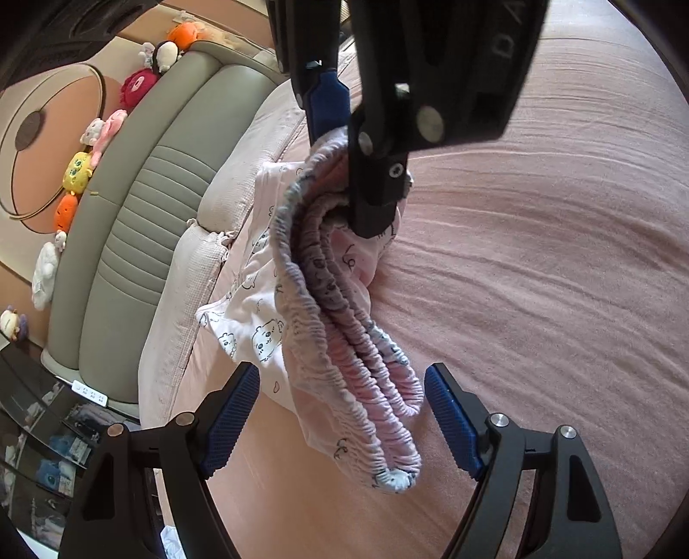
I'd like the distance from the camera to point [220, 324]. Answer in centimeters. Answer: It's about 29.0cm away.
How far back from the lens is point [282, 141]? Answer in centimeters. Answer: Its depth is about 54.9cm.
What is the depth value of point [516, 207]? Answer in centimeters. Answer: Roughly 12.1cm.
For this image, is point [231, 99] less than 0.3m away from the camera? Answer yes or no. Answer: No
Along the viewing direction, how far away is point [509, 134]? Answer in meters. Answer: I'd estimate 0.134m.
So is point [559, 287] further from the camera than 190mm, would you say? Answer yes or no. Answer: No
